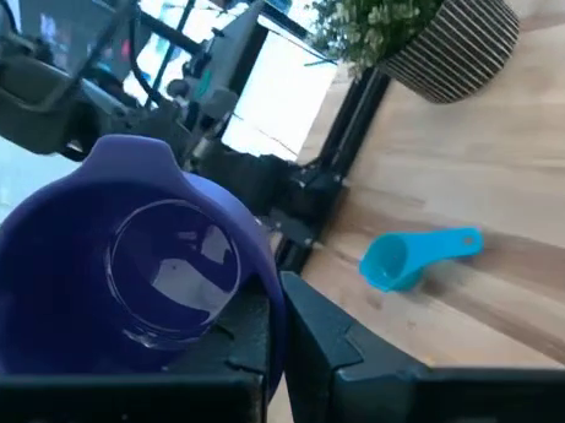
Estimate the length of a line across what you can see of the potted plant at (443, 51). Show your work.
Actual span ≈ 20.9 cm
Edge pixels: (324, 51), (511, 51)
Span in the image = 511 − 324 = 187 px
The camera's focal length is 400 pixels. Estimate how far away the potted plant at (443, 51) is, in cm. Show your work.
Distance from the camera = focal length × actual span / span in the image = 400 × 20.9 / 187 = 44.7 cm
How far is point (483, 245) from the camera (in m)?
0.395
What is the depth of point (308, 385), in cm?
7.5
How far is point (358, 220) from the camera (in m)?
0.575
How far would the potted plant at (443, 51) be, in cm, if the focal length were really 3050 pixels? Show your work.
Distance from the camera = focal length × actual span / span in the image = 3050 × 20.9 / 187 = 340.9 cm
